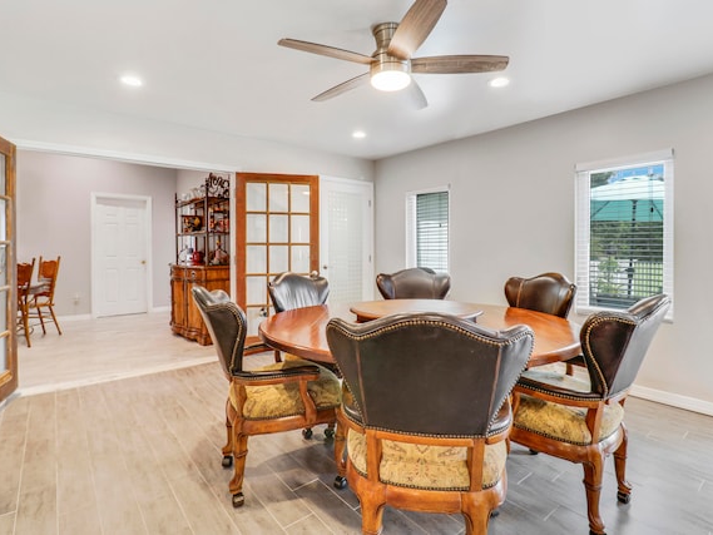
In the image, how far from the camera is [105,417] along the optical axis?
274 cm

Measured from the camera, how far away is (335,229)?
202 inches

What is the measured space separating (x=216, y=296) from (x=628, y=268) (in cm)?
329

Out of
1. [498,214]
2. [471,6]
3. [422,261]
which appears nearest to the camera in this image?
[471,6]

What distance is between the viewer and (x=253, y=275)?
4.45m

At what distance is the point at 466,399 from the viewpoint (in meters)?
1.11

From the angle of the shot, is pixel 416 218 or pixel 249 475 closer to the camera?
pixel 249 475

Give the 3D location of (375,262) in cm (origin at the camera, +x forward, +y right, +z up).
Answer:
(554, 27, 7)

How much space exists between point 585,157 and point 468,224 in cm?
132

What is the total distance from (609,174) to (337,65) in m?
2.50

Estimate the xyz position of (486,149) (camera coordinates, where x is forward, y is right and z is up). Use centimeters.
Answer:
(418, 141, 127)

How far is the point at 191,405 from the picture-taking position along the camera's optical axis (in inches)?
117

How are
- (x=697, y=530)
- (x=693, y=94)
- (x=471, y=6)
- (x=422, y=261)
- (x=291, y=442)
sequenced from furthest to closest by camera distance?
(x=422, y=261) → (x=693, y=94) → (x=291, y=442) → (x=471, y=6) → (x=697, y=530)

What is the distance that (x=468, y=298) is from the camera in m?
4.42

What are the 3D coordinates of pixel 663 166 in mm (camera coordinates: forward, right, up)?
(3037, 2414, 798)

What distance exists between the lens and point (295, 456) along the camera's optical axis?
2.25 metres

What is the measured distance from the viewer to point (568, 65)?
2.63m

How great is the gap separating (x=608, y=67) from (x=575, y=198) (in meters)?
1.17

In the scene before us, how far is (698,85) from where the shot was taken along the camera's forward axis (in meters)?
2.82

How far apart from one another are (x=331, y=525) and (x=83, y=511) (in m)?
1.13

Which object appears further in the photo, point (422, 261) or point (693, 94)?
point (422, 261)

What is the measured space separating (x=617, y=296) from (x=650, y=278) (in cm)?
30

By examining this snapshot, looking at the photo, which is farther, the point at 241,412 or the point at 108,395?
the point at 108,395
